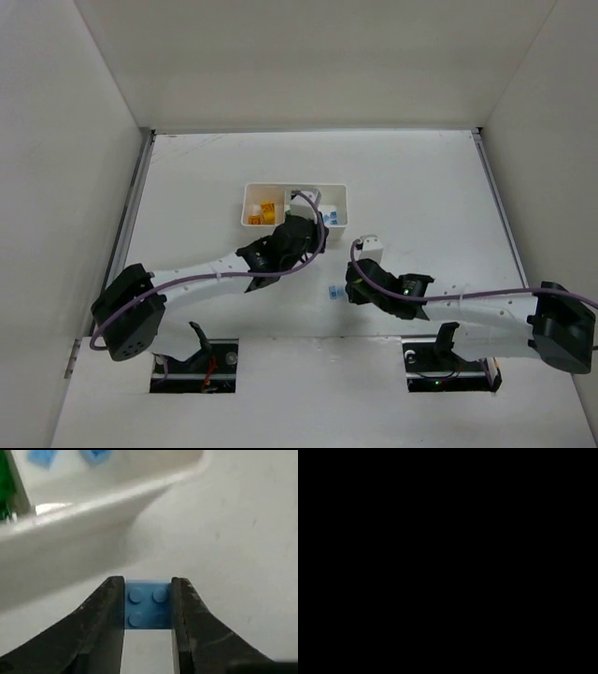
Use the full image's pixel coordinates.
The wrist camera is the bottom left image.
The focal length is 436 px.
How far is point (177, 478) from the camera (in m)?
0.208
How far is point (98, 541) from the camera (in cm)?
28.6
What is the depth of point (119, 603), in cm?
12.7
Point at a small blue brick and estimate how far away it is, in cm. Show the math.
Location: (148, 606)
Endpoints: (147, 582), (147, 628)
Size in the image = 628 - 582 = 46 px
Actual size ~ 1.6 cm
Distance = focal length * actual size / size in the image = 436 * 1.6 / 46 = 15.2 cm
